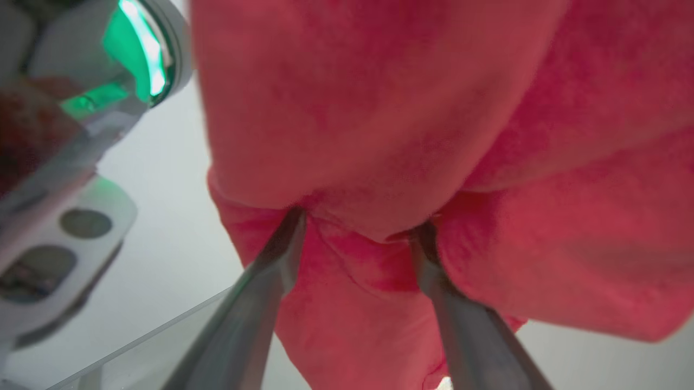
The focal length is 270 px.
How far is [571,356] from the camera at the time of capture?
483mm

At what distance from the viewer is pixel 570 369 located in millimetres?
467

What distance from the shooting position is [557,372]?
46.6cm

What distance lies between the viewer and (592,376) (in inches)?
17.73

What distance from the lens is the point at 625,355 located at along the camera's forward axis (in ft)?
1.52
